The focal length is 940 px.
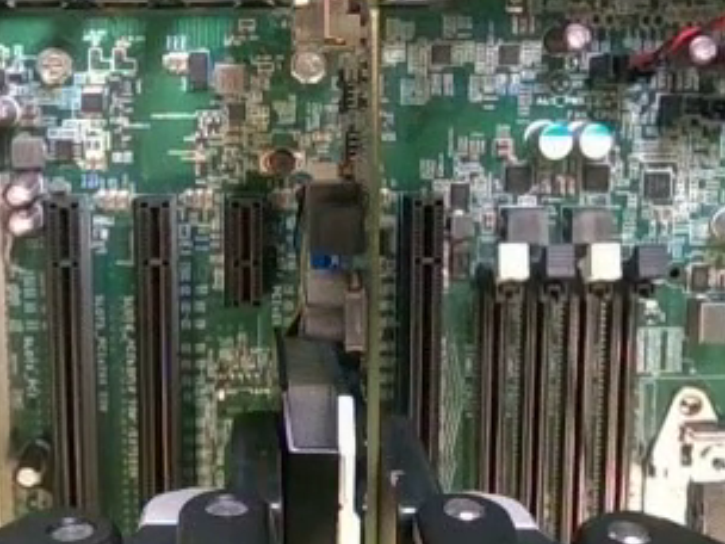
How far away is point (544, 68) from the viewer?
0.22 m

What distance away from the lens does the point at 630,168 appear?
229 mm

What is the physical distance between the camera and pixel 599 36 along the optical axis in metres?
0.22

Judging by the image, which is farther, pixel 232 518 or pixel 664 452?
pixel 664 452

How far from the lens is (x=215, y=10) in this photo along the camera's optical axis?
8.25 inches

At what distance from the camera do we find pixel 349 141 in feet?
0.72

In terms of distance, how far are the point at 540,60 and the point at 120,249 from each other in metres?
0.11

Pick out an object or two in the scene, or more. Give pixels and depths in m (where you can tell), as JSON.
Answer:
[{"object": "motherboard", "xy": [635, 94], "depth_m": 0.226}, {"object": "gpu", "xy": [368, 165]}]

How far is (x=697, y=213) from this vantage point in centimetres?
23.3

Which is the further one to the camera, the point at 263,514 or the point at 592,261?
the point at 592,261

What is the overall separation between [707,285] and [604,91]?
53 mm

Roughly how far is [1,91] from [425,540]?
0.491ft

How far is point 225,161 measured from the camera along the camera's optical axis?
216mm

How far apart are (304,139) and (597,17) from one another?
73mm

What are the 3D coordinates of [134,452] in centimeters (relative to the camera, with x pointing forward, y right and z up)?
(22.3, -5.5, -4.3)

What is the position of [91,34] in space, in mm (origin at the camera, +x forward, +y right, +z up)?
(207, -62, 54)

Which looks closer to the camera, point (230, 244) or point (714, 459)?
point (230, 244)

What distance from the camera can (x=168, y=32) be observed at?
0.686 ft
